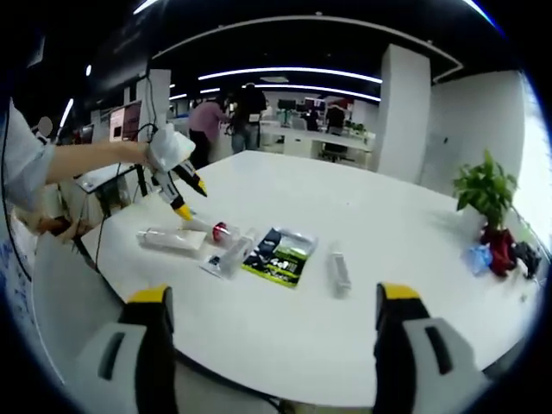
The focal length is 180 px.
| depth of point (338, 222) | 50 cm |
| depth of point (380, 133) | 224 cm |
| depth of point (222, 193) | 61 cm |
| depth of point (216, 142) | 277 cm |
